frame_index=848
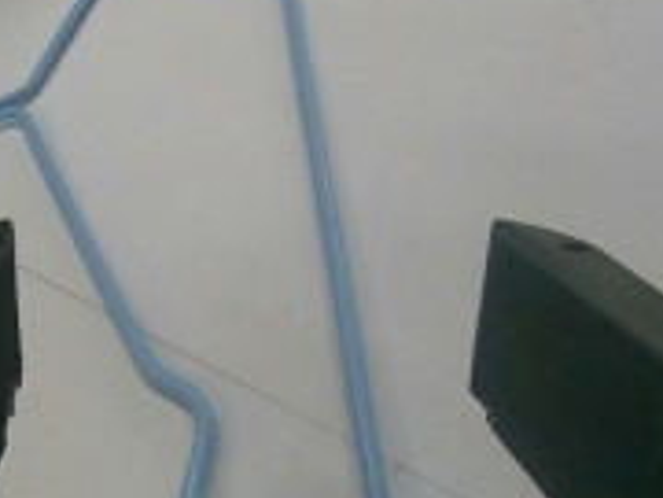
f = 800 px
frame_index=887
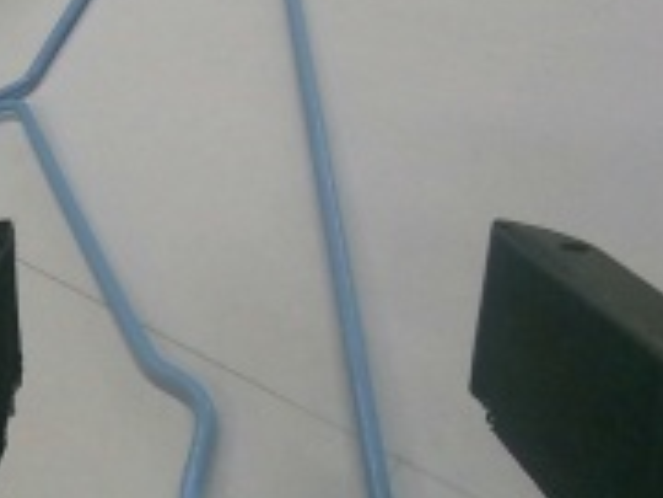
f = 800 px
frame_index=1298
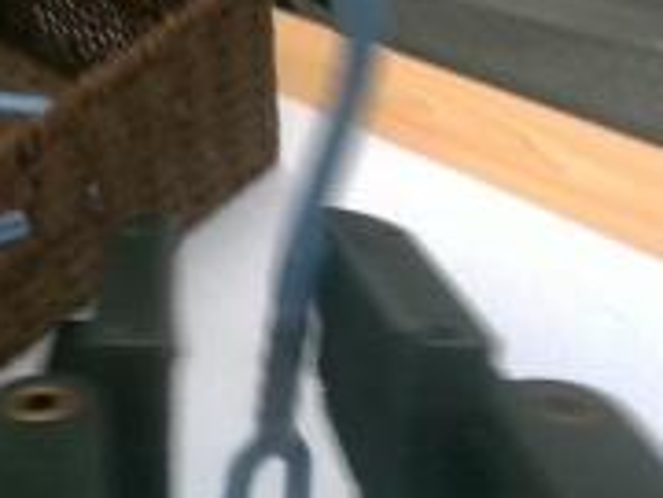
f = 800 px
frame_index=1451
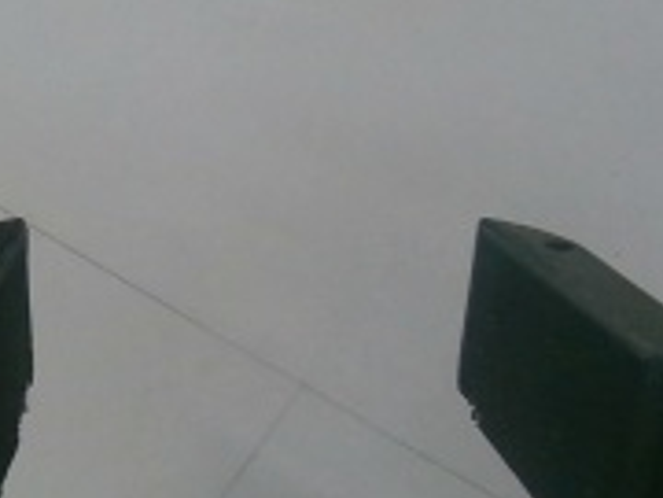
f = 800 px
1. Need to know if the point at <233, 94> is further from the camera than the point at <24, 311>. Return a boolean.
True
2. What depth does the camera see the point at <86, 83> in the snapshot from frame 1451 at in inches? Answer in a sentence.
Judging by eye, the point at <86, 83> in the snapshot from frame 1451 is 9.2 in from the camera.
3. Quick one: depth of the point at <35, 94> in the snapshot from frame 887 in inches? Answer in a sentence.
Judging by eye, the point at <35, 94> in the snapshot from frame 887 is 10.7 in from the camera.
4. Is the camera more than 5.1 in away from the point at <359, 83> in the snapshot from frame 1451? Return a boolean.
True
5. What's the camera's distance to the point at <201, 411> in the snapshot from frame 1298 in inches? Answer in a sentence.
The camera is separated from the point at <201, 411> in the snapshot from frame 1298 by 12.9 in.
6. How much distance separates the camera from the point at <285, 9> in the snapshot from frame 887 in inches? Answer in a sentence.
The point at <285, 9> in the snapshot from frame 887 has a depth from the camera of 10.3 in.
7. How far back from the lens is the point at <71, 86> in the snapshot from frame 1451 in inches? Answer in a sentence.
The z-distance from the camera to the point at <71, 86> in the snapshot from frame 1451 is 9.2 in.
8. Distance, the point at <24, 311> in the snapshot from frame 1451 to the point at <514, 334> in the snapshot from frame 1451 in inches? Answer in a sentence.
As the crow flies, the point at <24, 311> in the snapshot from frame 1451 to the point at <514, 334> in the snapshot from frame 1451 is 2.3 in.
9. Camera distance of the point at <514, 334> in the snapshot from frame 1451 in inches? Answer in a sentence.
Judging by eye, the point at <514, 334> in the snapshot from frame 1451 is 3.8 in from the camera.
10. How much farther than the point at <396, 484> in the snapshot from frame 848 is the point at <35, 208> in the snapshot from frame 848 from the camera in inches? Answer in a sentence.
The extra depth of the point at <35, 208> in the snapshot from frame 848 over the point at <396, 484> in the snapshot from frame 848 is 2.9 in.
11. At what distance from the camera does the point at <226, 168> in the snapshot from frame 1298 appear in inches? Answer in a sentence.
The point at <226, 168> in the snapshot from frame 1298 appears at a camera distance of 15.6 in.
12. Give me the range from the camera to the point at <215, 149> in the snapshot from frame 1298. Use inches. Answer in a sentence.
The camera is separated from the point at <215, 149> in the snapshot from frame 1298 by 15.1 in.
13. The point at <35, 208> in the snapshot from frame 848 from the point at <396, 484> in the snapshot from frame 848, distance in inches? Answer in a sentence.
As the crow flies, the point at <35, 208> in the snapshot from frame 848 to the point at <396, 484> in the snapshot from frame 848 is 5.6 in.
